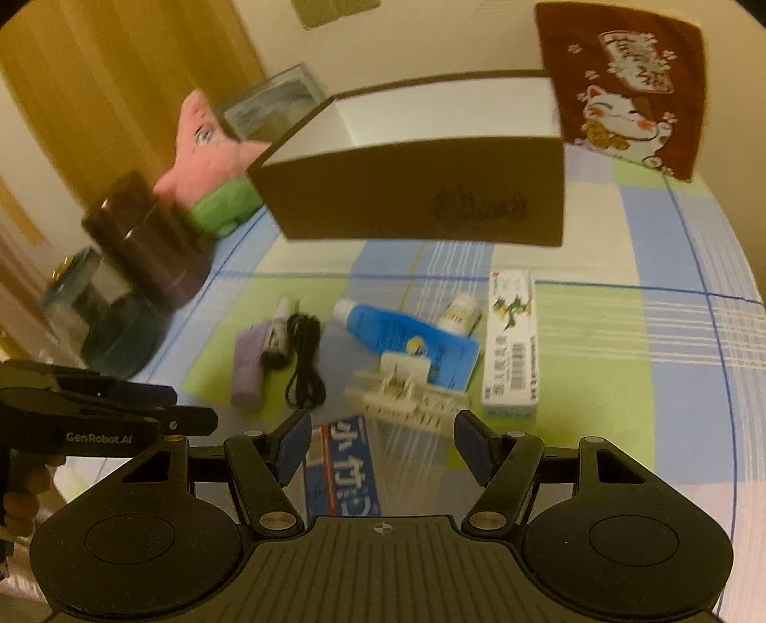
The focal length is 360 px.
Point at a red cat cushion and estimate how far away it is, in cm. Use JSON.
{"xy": [627, 82], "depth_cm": 28.0}
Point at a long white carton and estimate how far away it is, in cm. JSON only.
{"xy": [512, 345], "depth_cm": 24.3}
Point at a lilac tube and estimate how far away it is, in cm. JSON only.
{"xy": [248, 367], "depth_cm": 30.5}
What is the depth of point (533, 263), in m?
0.31
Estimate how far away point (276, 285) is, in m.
0.41
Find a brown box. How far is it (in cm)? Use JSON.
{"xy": [422, 192], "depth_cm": 32.1}
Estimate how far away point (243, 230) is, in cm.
51.8
